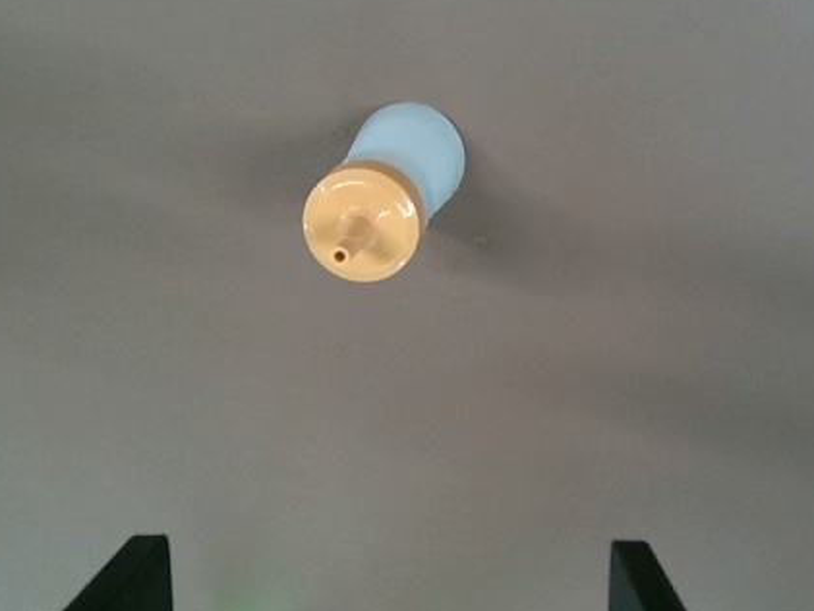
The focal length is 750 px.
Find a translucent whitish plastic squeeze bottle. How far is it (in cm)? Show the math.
Location: (370, 207)
Opposite edges: (341, 162), (428, 220)
Span in the image = √((428 - 341)² + (220 - 162)²) = 105 px
Real span ≈ 4.6 cm
Distance = focal length · real span / span in the image = 750 · 4.6 / 105 = 32.9 cm
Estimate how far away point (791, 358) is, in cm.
50.4
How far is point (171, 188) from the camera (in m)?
0.50
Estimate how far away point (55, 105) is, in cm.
49.2
